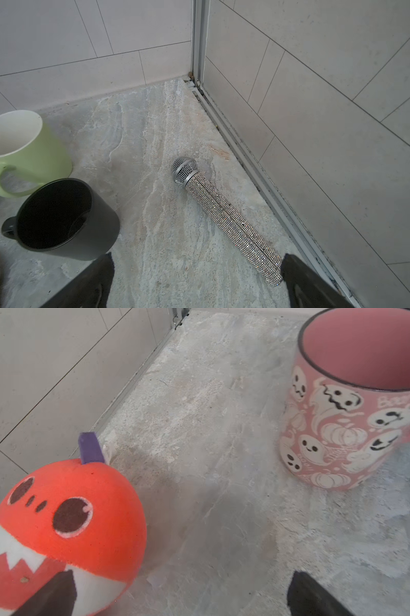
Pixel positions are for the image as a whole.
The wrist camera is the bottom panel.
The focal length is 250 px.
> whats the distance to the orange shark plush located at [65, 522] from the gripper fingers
9.2 cm
